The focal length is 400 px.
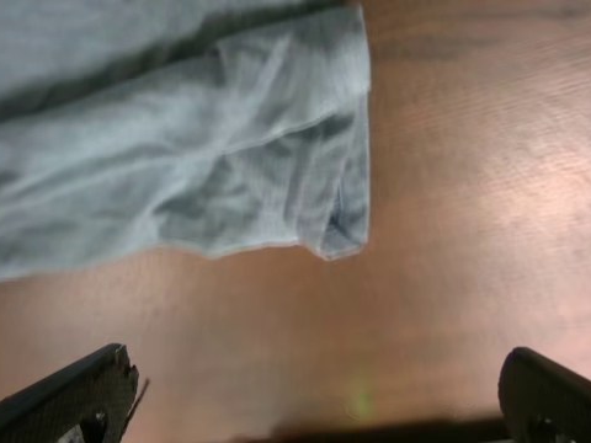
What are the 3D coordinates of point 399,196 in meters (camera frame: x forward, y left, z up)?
(0.210, -0.056, 0.013)

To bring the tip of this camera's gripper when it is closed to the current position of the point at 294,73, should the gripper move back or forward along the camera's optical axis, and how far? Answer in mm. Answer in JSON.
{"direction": "forward", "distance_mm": 74}

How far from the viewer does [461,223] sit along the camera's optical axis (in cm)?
21.7

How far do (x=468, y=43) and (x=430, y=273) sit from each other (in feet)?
0.436

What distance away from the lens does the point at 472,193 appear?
8.09 inches

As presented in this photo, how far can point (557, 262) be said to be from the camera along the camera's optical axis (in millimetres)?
228

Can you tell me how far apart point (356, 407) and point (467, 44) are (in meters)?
0.293

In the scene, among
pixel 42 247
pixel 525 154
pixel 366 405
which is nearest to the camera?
pixel 525 154

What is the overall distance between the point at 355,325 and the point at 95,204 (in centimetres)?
17.9

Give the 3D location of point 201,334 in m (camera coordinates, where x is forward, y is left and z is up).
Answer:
(0.294, 0.068, -0.082)

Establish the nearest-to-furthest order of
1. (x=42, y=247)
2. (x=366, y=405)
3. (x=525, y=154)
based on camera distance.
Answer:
(x=525, y=154) < (x=42, y=247) < (x=366, y=405)

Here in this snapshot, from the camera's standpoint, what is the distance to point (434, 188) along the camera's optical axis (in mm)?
206

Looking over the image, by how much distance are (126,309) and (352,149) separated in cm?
19.8

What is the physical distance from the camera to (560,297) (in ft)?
0.802

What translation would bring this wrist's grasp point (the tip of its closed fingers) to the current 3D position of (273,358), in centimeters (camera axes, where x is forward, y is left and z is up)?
(21.1, 2.1, -7.0)

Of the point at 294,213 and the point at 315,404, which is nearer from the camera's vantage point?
the point at 294,213

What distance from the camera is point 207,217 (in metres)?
0.224

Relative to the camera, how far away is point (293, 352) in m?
0.298

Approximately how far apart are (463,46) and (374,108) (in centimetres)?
4.5

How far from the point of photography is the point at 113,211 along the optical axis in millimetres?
230

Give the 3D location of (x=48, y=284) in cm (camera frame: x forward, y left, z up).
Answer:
(27.5, 16.5, -4.3)

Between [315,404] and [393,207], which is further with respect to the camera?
[315,404]

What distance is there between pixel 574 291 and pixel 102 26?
0.295 metres

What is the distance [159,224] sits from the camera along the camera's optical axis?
0.231m

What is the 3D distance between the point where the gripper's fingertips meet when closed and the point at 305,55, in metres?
0.124

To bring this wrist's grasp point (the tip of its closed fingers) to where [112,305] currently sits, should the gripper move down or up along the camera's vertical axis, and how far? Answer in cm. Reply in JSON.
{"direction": "down", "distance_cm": 2.4}
